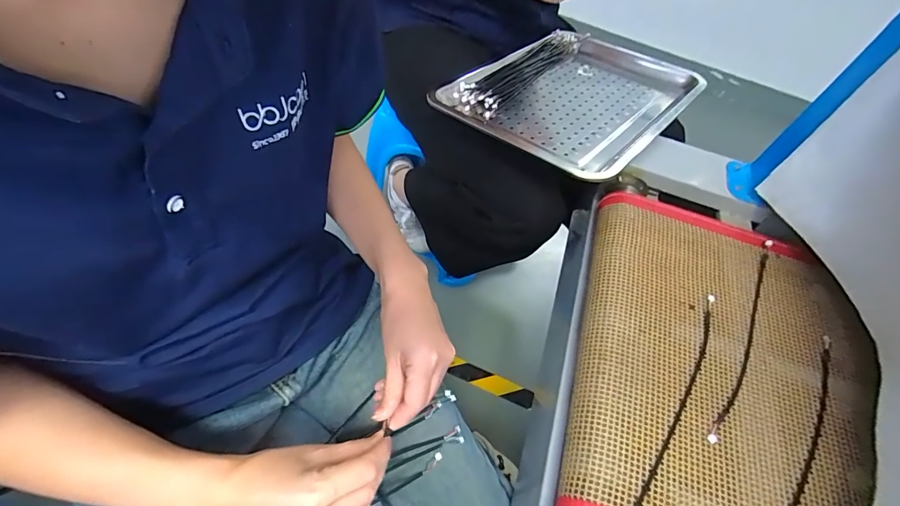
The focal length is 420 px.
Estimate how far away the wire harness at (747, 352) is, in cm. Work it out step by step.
Opposite edges: (773, 243), (714, 444)
Actual size ≈ 23.0 cm
Size in the image = √((773 − 714)² + (444 − 243)²) = 209 px
Distance = focal length × actual size / size in the image = 420 × 23.0 / 209 = 46.2 cm
